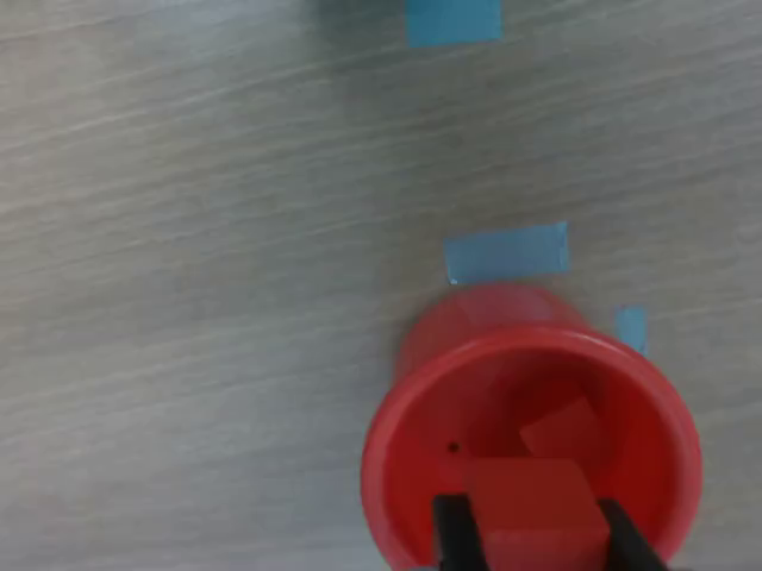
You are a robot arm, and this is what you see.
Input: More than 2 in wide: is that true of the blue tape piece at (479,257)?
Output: no
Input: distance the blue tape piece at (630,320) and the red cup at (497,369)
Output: ~2 in
